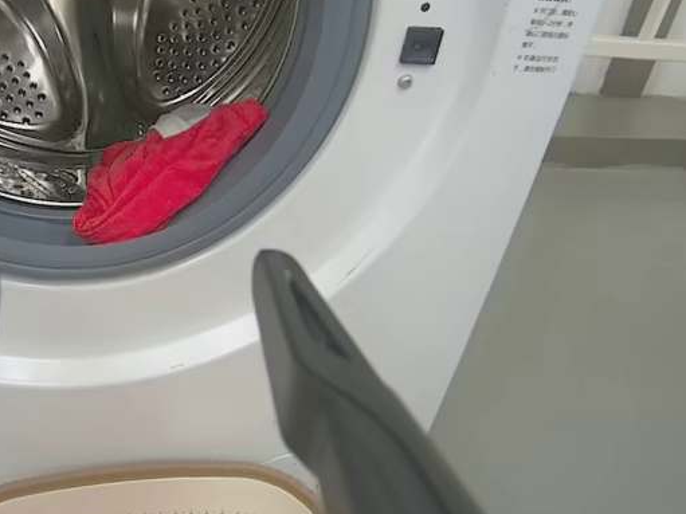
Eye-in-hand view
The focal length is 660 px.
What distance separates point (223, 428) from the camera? 20.3 in
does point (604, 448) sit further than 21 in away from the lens Yes
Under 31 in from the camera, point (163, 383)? Yes
